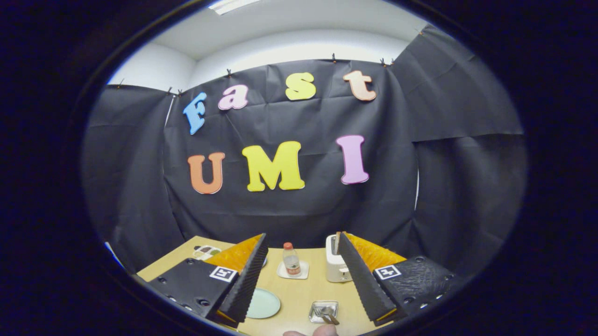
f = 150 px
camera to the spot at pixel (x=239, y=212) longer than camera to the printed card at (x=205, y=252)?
yes
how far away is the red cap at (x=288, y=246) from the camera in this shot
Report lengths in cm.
45 centimetres
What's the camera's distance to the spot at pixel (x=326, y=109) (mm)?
853 millimetres
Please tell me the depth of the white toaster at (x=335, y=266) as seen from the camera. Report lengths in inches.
15 inches
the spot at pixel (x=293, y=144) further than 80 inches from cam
no
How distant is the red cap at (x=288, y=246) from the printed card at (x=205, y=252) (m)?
0.57 metres
